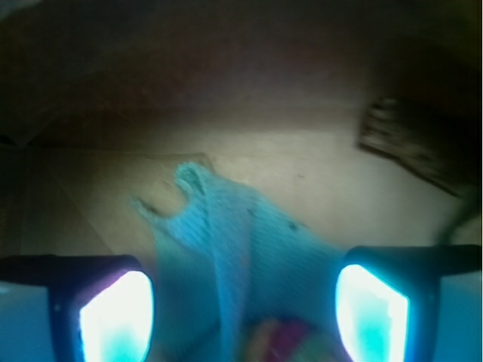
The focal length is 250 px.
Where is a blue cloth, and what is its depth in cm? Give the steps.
Position in the image: (238, 263)
Endpoints: (159, 269), (329, 245)
Size in the image = √((329 - 159)² + (269 - 245)²) = 172 px
Real size ≈ 7.3 cm
Distance from the camera = focal length · real size / size in the image = 250 · 7.3 / 172 = 10.6 cm
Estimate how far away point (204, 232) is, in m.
0.105
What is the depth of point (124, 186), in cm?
11.1
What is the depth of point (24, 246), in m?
0.109
